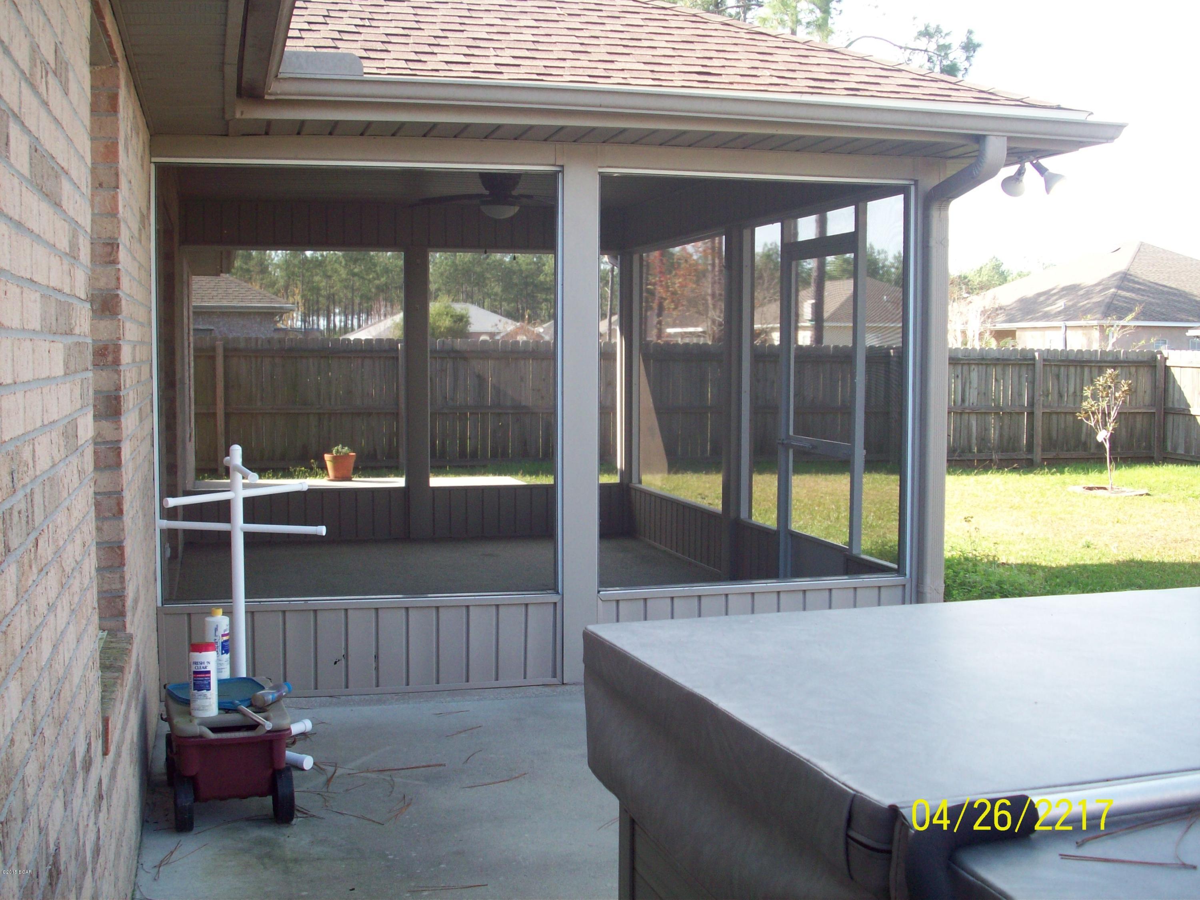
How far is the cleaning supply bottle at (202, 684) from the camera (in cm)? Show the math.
Endpoints: (202, 642), (204, 716)
Actual span ≈ 24.2 cm
Span in the image = √((204 − 202)² + (716 − 642)²) = 74 px
Focal length ≈ 1280 px
Distance from the camera = focal length × actual span ÷ span in the image = 1280 × 24.2 ÷ 74 = 418.6 cm
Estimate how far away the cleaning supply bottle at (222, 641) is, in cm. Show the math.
Endpoints: (217, 608), (217, 678)
Actual span ≈ 23.7 cm
Span in the image = 678 − 608 = 70 px
Distance from the camera = focal length × actual span ÷ span in the image = 1280 × 23.7 ÷ 70 = 433.4 cm
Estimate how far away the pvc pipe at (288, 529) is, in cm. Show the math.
Endpoints: (241, 529), (326, 531)
Actual span ≈ 31.8 cm
Span in the image = √((326 − 241)² + (531 − 529)²) = 85 px
Distance from the camera = focal length × actual span ÷ span in the image = 1280 × 31.8 ÷ 85 = 478.9 cm
